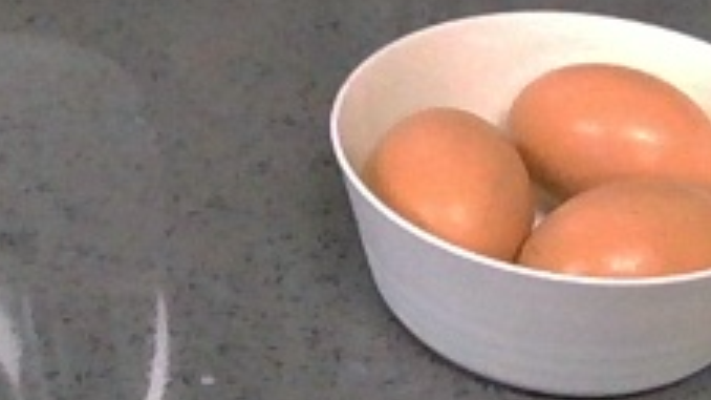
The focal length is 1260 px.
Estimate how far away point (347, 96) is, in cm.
31.7
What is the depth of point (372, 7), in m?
0.46
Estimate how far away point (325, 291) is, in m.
0.32
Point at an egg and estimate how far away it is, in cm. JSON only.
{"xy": [448, 168], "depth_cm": 29.9}
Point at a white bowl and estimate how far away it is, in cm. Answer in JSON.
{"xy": [539, 332], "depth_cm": 27.0}
